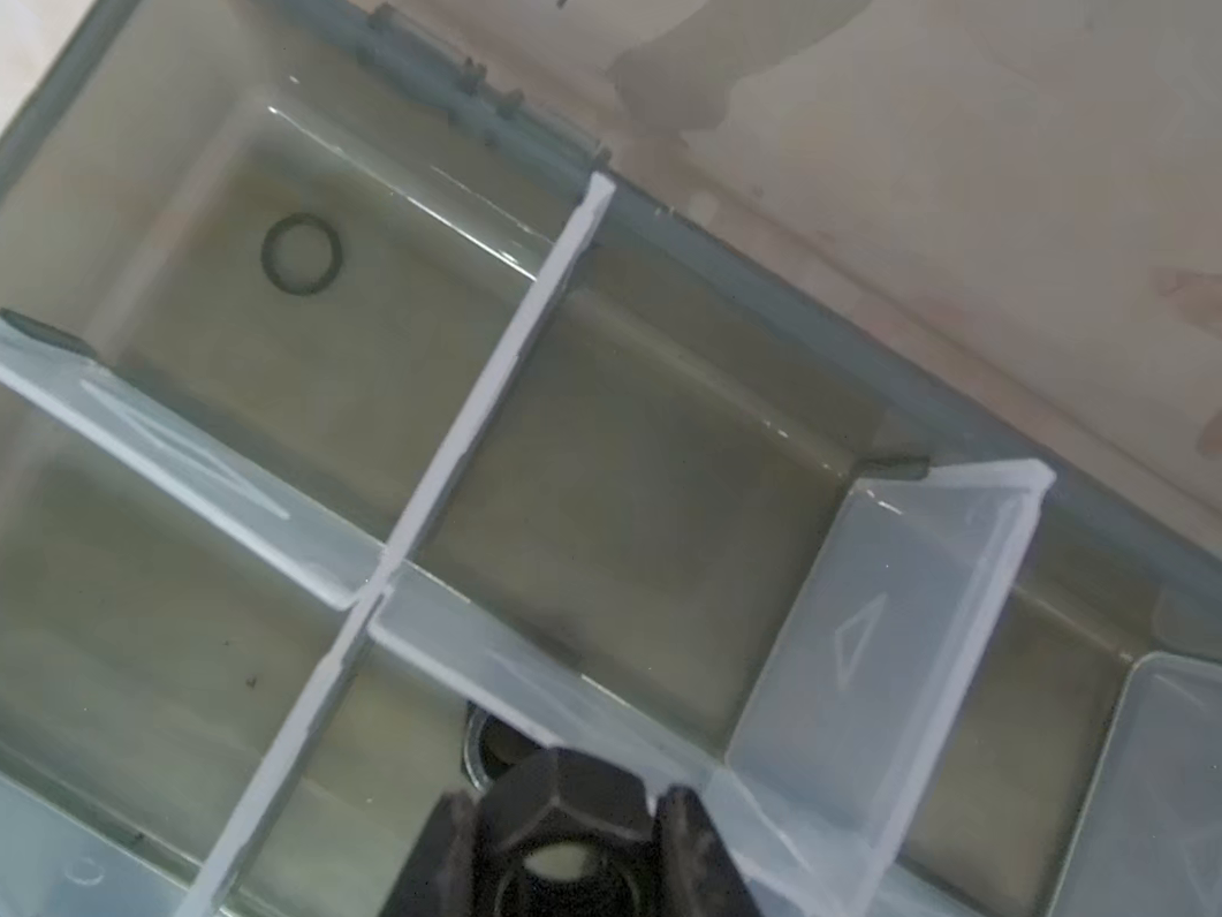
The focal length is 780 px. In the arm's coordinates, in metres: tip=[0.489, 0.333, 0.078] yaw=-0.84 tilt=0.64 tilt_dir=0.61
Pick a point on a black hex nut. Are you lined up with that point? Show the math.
Black hex nut: pixel (559, 886)
Where the gripper would land if lowered vertically: (558, 834)
Error right in the image ≈ 0.000 m
Error up in the image ≈ -0.003 m
Image right, in the arm's axes = (cos(yaw), sin(yaw)) = (cos(-0.84), sin(-0.84)) = (0.667, -0.745)
Image up, in the arm's axes = (-sin(yaw), cos(yaw)) = (0.745, 0.667)
Move = error right × image right + error up × image up = 0.000 × (0.667, -0.745) + (-0.003) × (0.745, 0.667) = (-0.002, -0.002) m
Target = tip + move = (0.489, 0.333) + (-0.002, -0.002) = (0.487, 0.331) m
Length of the move = √((-0.002)² + (-0.002)²) = 0.003 m
Lined up (within 0.02 m)? 0.003 < 0.02, so yes
